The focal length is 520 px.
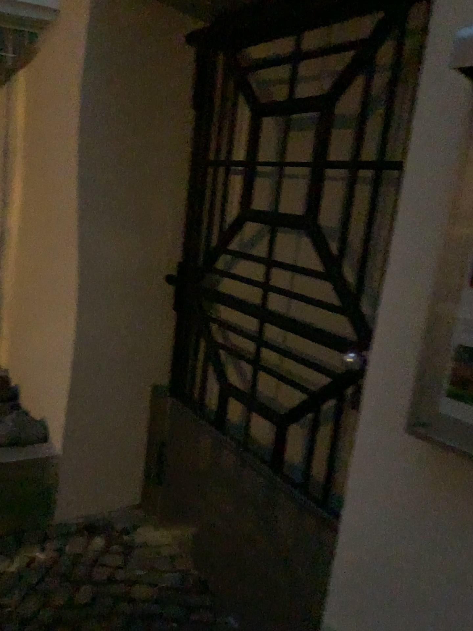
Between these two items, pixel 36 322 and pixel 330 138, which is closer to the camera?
pixel 330 138

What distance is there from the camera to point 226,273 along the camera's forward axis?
1943 millimetres

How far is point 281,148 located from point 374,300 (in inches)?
27.2

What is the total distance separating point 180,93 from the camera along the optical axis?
2.05 m

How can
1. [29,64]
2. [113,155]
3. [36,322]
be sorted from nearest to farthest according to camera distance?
[113,155] → [36,322] → [29,64]

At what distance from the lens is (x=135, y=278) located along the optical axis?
2.13 meters

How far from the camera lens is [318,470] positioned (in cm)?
171

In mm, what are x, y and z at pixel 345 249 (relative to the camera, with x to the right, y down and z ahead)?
(315, -172, 1507)

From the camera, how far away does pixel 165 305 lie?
7.30ft

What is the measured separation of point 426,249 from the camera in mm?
820

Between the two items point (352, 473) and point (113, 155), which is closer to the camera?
point (352, 473)

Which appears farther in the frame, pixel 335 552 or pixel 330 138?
pixel 330 138

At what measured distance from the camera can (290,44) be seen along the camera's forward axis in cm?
174

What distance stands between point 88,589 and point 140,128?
170 centimetres

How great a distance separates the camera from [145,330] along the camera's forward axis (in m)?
2.21

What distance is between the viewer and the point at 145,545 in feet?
6.83

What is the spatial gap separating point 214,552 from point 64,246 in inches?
56.5

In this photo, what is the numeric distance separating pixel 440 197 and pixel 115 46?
5.04 feet

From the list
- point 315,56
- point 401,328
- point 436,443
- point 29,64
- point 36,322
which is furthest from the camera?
point 29,64

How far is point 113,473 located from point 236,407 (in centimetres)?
67

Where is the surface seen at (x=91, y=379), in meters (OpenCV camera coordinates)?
(-0.59, 0.29, 2.15)

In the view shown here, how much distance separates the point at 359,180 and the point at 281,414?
820 millimetres

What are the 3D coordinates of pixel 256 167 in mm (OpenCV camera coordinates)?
(75, -514, 1907)
